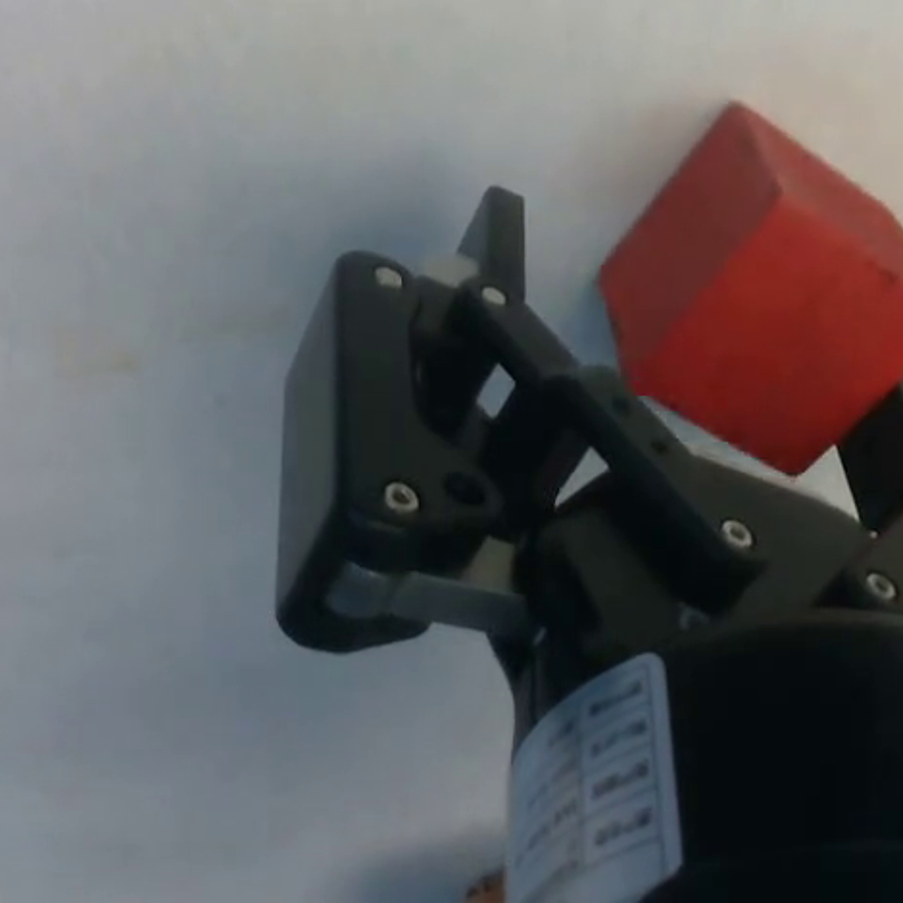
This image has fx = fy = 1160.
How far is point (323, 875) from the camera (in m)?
0.41
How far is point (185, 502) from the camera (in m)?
0.31
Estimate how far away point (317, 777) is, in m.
0.38
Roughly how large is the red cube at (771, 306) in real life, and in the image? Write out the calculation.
True size ~ 6.7 cm
Edges: (648, 210), (883, 395)
Size in the image = sqrt((883 - 648)**2 + (395 - 210)**2) = 299 px
